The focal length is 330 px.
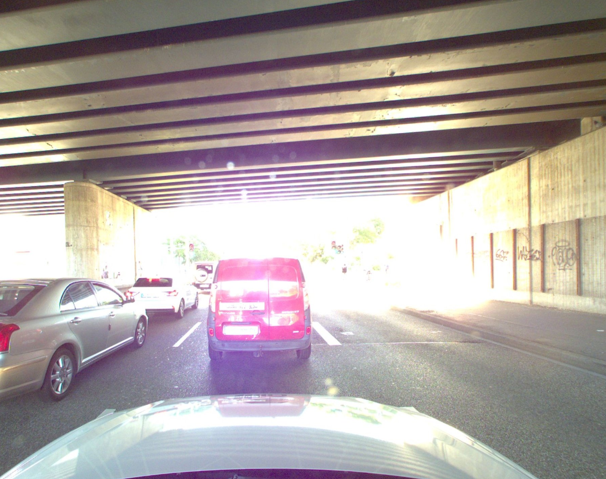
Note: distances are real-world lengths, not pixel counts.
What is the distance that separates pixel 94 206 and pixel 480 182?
48.8 ft

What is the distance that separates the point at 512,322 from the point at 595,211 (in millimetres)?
3747

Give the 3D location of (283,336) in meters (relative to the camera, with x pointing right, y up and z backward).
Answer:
(-0.34, -1.52, -5.08)

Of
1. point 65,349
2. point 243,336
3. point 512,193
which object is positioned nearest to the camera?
point 65,349

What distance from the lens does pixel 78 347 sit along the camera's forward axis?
3823mm

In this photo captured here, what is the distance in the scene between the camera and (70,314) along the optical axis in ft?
12.1

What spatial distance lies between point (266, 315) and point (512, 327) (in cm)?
575

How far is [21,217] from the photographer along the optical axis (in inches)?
761

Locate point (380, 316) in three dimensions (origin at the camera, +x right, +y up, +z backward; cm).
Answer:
(227, -238, -1041)

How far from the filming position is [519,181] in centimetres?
1202

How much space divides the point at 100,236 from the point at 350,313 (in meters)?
10.0

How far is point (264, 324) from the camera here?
5059 millimetres

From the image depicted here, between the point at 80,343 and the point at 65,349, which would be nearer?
the point at 65,349

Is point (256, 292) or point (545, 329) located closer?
point (256, 292)

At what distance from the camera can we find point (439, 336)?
7489 millimetres

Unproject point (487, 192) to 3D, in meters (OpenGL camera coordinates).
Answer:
(6.60, 1.61, -13.44)

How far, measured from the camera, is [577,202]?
10017 millimetres

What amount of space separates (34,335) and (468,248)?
14.7 m

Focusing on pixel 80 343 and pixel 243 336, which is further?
pixel 243 336

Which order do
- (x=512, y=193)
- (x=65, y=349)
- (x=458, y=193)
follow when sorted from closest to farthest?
(x=65, y=349)
(x=512, y=193)
(x=458, y=193)

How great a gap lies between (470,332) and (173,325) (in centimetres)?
735

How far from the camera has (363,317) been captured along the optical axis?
10336mm

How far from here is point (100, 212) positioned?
40.3ft
